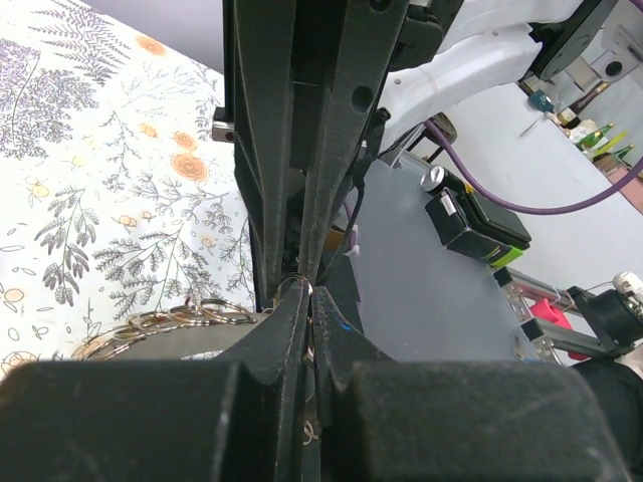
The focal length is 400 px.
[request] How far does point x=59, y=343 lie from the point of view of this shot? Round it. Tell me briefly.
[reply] In this image, the depth of point x=59, y=343 is roughly 0.23 metres.
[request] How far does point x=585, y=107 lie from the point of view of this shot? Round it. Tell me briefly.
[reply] In this image, the depth of point x=585, y=107 is roughly 2.45 metres.
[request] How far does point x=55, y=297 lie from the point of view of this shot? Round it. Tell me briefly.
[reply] In this image, the depth of point x=55, y=297 is roughly 0.25 metres.
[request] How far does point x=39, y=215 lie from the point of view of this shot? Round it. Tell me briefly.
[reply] In this image, the depth of point x=39, y=215 is roughly 0.27 metres.
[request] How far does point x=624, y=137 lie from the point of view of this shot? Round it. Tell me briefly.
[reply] In this image, the depth of point x=624, y=137 is roughly 2.25 metres.
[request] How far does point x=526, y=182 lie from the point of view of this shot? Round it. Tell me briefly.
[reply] In this image, the depth of point x=526, y=182 is roughly 2.31 metres.
